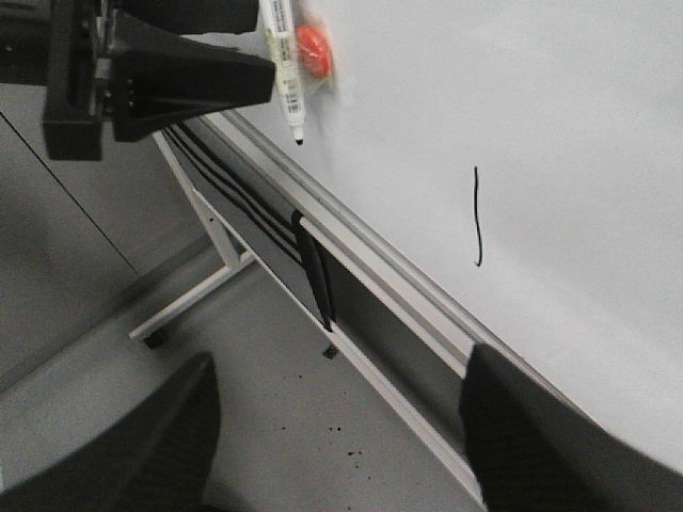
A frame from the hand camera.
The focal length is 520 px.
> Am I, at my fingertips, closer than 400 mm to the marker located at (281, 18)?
yes
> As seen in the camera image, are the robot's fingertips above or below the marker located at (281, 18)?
below
